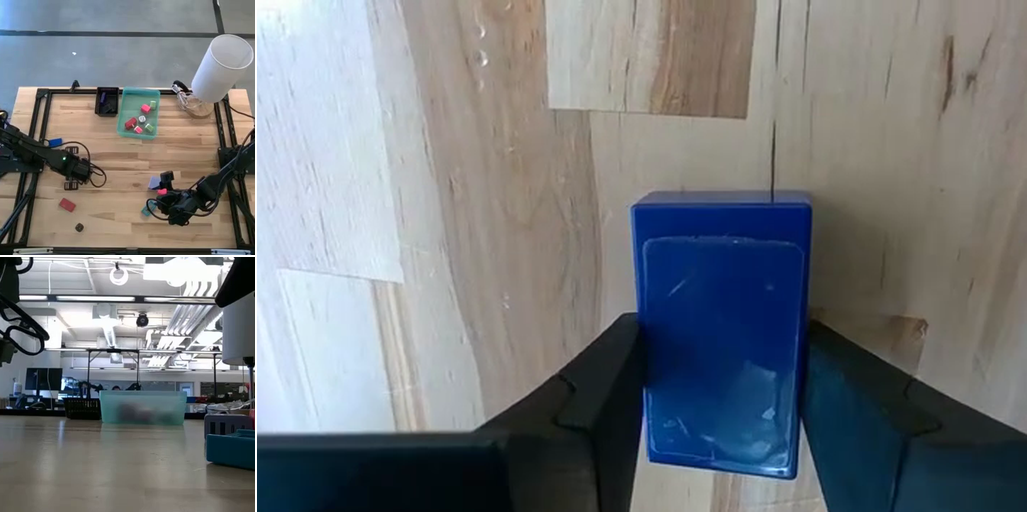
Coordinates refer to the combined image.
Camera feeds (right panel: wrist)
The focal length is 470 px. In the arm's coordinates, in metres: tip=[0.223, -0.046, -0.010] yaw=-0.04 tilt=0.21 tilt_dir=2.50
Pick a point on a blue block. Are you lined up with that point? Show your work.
Blue block: pixel (722, 333)
Spot straight below the gripper: (717, 344)
Error right in the image ≈ 0.004 m
Error up in the image ≈ 0.012 m
Image right, in the arm's axes = (cos(yaw), sin(yaw)) = (cos(-0.04), sin(-0.04)) = (0.999, -0.040)
Image up, in the arm's axes = (-sin(yaw), cos(yaw)) = (0.040, 0.999)
Move = error right × image right + error up × image up = 0.004 × (0.999, -0.040) + 0.012 × (0.040, 0.999) = (0.004, 0.012) m
Target = tip + move = (0.223, -0.046) + (0.004, 0.012) = (0.227, -0.034) m
Length of the move = √(0.004² + 0.012²) = 0.013 m
Lined up (within 0.02 m)? 0.013 < 0.02, so yes
